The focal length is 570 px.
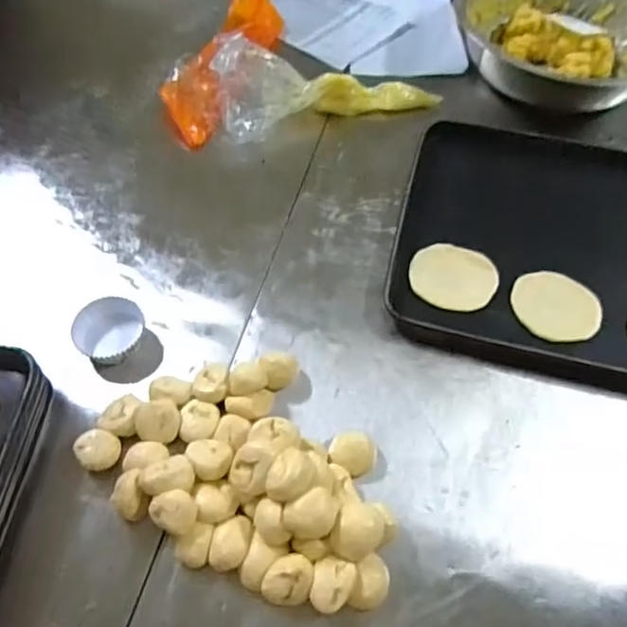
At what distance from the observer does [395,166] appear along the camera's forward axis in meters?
0.88

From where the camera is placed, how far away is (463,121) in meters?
0.93

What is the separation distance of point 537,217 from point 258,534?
2.186 feet

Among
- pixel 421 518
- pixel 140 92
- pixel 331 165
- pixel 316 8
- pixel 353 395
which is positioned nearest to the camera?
pixel 421 518

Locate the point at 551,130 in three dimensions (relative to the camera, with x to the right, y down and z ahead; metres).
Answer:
(0.391, -0.301, 0.942)

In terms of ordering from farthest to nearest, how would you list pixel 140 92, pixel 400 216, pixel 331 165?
pixel 140 92
pixel 331 165
pixel 400 216

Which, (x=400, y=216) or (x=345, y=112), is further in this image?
(x=345, y=112)

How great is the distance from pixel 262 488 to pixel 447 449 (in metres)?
0.22

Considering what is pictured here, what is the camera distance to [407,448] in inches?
25.42

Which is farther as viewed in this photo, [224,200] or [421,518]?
[224,200]

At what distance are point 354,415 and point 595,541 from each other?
0.28 m

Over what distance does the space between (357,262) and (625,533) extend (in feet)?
1.44

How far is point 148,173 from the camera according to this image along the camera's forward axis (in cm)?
87.9

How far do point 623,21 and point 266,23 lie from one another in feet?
2.07

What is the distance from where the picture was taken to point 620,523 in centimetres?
60.0

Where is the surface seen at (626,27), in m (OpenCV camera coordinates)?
(0.545, -0.497, 0.997)

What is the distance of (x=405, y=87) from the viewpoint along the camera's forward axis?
0.95 meters

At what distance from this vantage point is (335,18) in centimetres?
108.7

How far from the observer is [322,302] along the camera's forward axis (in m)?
0.75

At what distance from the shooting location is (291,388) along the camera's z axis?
2.224 ft

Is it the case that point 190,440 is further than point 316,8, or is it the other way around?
point 316,8

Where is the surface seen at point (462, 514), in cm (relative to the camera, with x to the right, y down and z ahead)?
(15.8, 21.3, 60.8)

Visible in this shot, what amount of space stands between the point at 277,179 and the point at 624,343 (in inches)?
20.78
